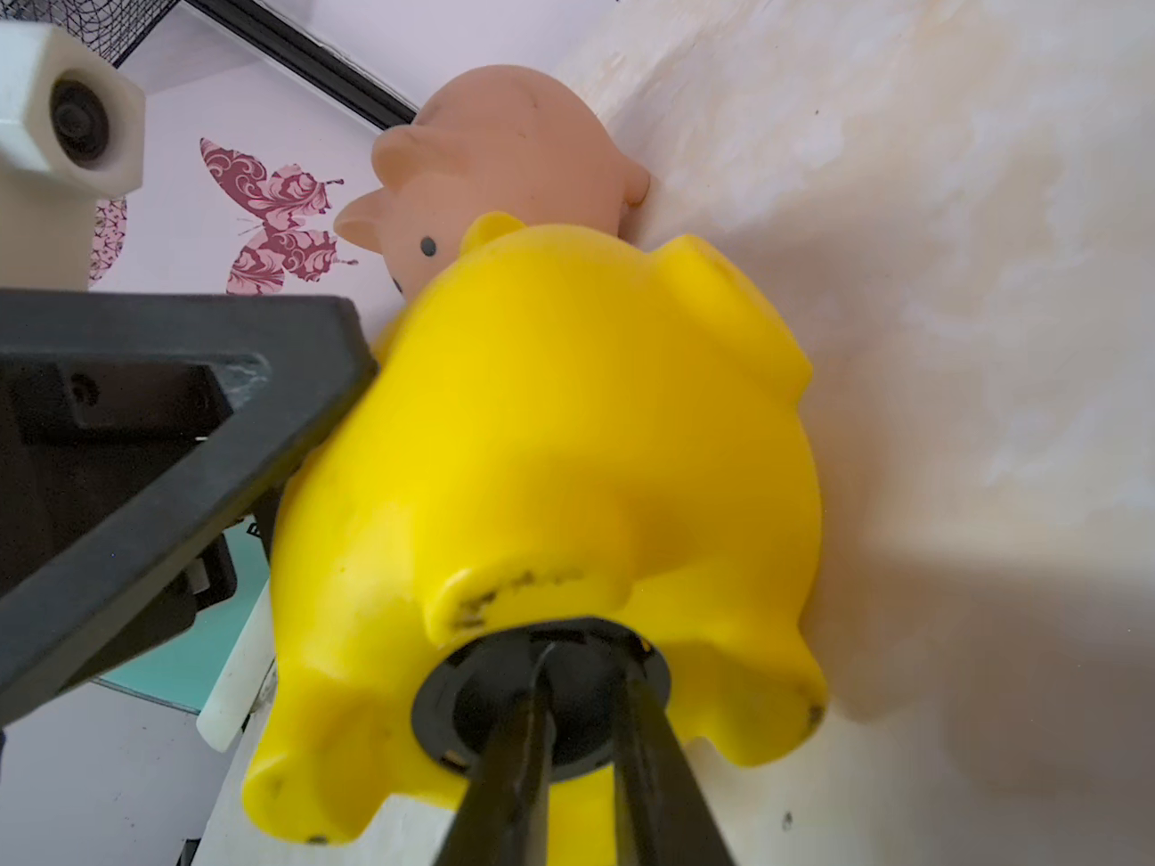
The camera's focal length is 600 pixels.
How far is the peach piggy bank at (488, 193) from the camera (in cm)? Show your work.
Actual size ≈ 10.8 cm
Edge pixels: (394, 281), (584, 105)
Apparent size = √((584 - 394)² + (281 - 105)²) = 259 px
Depth = focal length × actual size / apparent size = 600 × 10.8 / 259 = 25.0 cm
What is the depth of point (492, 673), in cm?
8.7
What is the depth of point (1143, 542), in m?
0.09
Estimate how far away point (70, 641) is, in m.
0.09
